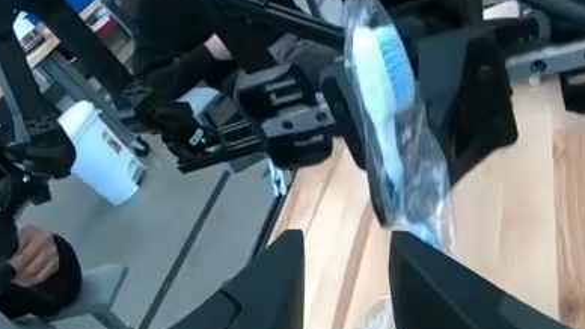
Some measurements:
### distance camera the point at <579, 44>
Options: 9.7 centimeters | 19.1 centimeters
19.1 centimeters

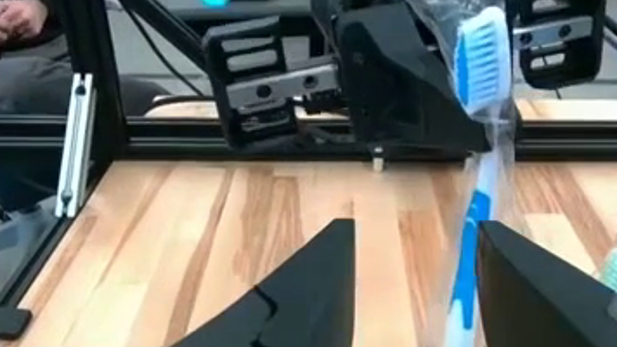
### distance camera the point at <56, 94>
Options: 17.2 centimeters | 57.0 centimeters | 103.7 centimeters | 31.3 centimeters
103.7 centimeters

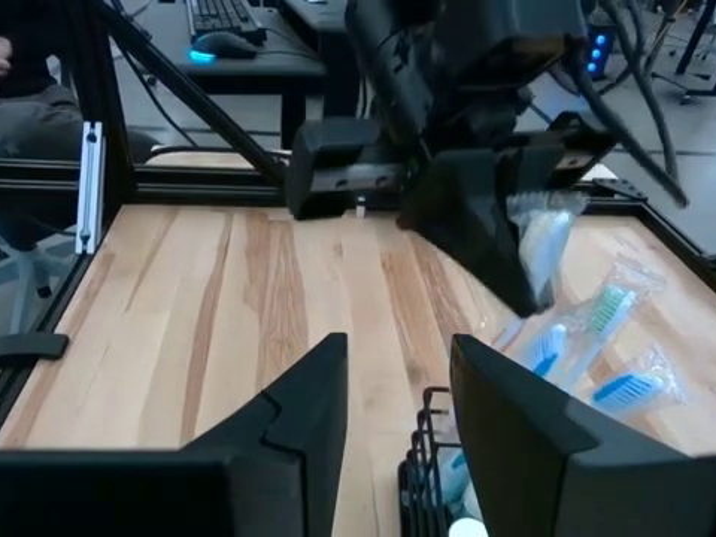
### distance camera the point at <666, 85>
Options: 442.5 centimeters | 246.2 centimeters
442.5 centimeters

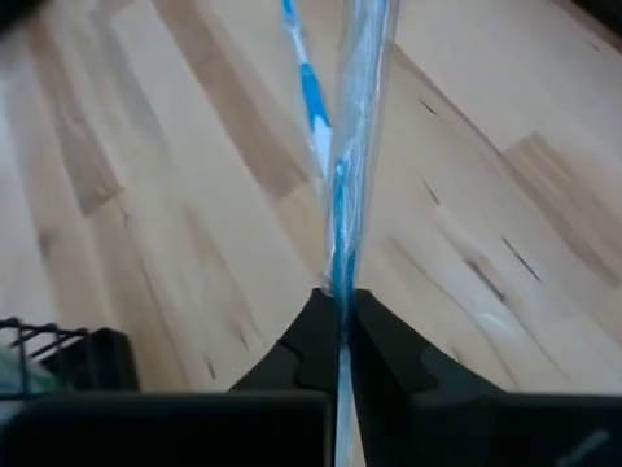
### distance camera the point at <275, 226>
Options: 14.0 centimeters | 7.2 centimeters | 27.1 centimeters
27.1 centimeters

